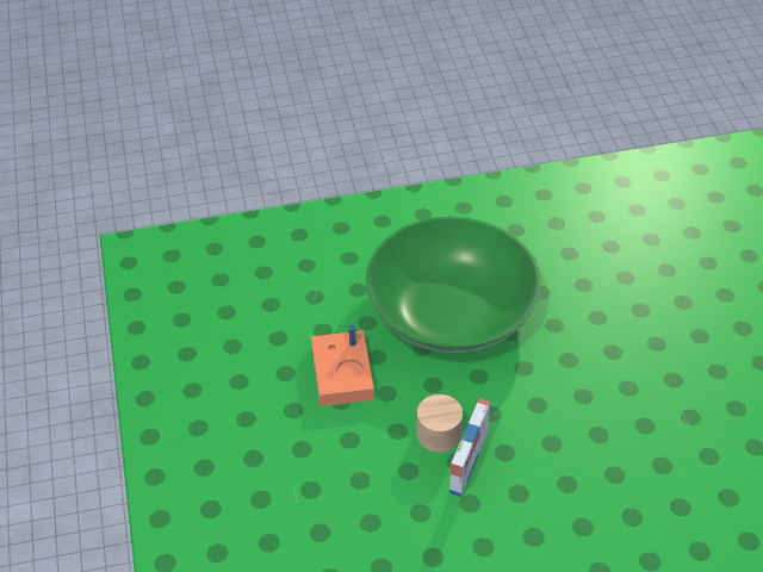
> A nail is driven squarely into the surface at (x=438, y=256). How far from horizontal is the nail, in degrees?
54
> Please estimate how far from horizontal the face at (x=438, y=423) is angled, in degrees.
1
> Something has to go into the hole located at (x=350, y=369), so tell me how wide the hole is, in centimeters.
2.2
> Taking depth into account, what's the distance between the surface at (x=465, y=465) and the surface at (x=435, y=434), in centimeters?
4.3
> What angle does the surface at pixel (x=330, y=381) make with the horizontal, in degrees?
1
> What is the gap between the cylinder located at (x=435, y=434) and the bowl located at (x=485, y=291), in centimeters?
4.2
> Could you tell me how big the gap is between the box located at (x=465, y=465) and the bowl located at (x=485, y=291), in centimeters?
5.5
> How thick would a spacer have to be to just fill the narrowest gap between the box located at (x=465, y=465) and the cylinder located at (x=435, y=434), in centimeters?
0.9
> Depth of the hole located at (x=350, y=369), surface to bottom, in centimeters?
0.3
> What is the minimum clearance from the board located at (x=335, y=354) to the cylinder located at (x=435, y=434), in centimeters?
4.4
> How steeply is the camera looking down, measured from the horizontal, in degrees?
48
